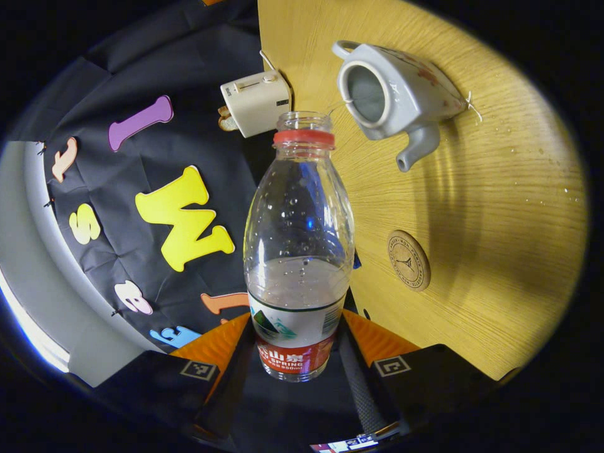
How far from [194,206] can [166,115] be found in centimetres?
39.4

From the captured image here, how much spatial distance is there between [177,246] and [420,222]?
2.191 feet

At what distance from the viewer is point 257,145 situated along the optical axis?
54.9 centimetres

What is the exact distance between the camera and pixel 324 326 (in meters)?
0.098

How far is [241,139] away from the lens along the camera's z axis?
1.761 feet

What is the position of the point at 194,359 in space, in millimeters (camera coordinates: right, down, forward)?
(-52, 73, 66)

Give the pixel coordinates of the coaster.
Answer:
[408,260]

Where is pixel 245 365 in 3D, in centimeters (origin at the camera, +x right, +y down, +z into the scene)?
(-3.1, 8.9, 8.5)

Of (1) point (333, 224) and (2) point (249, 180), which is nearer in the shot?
(1) point (333, 224)

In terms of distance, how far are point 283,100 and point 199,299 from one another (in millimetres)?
762

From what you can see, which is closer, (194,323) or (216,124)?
(216,124)

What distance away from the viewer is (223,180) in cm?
55.2

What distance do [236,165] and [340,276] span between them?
55.4 centimetres

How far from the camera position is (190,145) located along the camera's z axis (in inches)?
20.26

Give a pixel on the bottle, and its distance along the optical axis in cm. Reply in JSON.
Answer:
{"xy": [298, 251], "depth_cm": 8.7}

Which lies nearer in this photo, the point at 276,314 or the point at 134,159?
the point at 276,314

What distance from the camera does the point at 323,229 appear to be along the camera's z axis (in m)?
0.088

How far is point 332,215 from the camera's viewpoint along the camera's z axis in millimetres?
89

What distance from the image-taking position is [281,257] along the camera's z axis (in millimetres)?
88
